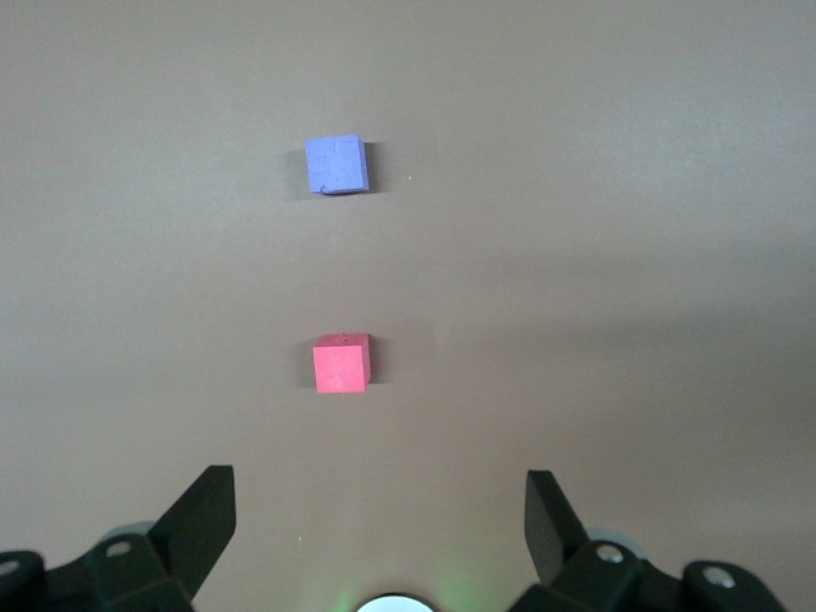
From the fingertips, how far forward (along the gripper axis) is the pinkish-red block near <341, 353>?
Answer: about 43.5 centimeters
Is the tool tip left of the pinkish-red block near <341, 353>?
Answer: nope
